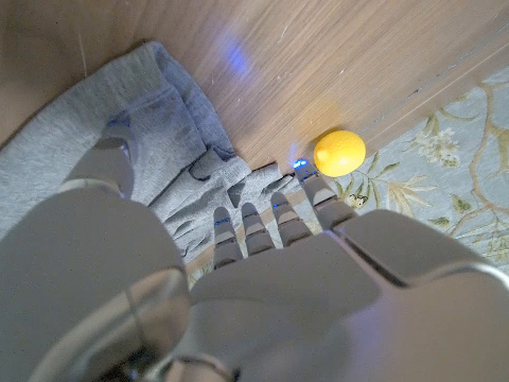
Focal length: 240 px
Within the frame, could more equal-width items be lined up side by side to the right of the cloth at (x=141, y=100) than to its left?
Yes
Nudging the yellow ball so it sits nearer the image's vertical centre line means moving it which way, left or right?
Left
